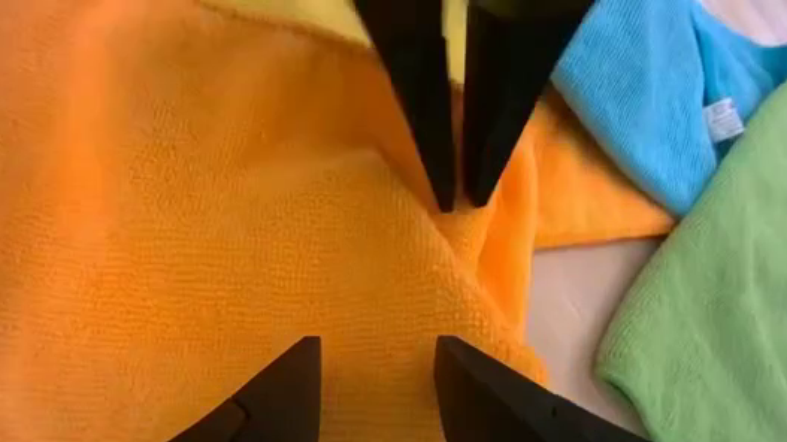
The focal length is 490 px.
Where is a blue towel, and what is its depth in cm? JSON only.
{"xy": [653, 61], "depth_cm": 23.7}
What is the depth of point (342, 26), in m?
0.18
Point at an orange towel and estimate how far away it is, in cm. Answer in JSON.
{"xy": [150, 203], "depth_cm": 15.5}
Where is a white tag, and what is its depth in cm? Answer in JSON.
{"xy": [723, 118], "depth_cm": 26.7}
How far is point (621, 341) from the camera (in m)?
0.20
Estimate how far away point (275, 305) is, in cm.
14.5
